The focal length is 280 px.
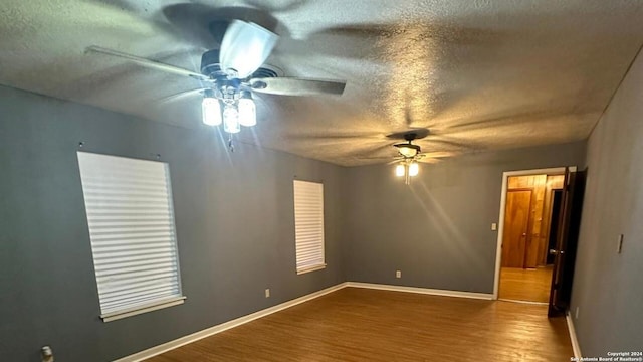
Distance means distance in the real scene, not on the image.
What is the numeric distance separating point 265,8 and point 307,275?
4.26 meters

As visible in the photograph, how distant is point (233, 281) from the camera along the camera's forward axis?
142 inches

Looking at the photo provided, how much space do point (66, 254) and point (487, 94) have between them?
3.58 meters

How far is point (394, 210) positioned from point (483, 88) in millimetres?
3484

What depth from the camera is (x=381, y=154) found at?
15.0 ft

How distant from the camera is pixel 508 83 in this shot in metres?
1.98

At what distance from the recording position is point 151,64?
50.4 inches

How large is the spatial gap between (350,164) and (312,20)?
14.1ft

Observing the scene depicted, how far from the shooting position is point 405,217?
5223mm

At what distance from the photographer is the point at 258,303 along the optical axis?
12.9 ft

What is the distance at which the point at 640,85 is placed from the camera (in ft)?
5.11

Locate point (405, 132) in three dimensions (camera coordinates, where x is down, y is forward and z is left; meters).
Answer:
(-0.57, 3.30, -0.97)

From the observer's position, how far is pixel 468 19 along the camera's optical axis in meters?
1.27

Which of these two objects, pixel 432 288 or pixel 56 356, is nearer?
pixel 56 356

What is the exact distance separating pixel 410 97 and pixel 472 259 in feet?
11.9

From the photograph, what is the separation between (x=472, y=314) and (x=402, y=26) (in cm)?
407

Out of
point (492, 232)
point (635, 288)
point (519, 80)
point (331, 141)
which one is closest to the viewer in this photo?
point (635, 288)

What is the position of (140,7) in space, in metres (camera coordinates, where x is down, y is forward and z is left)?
(-0.73, 1.19, 0.76)

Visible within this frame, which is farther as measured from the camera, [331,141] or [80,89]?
[331,141]

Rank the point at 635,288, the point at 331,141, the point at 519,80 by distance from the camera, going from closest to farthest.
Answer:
the point at 635,288, the point at 519,80, the point at 331,141

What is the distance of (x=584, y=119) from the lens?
2.84m

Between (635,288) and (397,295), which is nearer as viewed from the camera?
(635,288)

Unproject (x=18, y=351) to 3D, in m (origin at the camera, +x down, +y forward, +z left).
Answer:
(1.25, 2.08, 2.22)
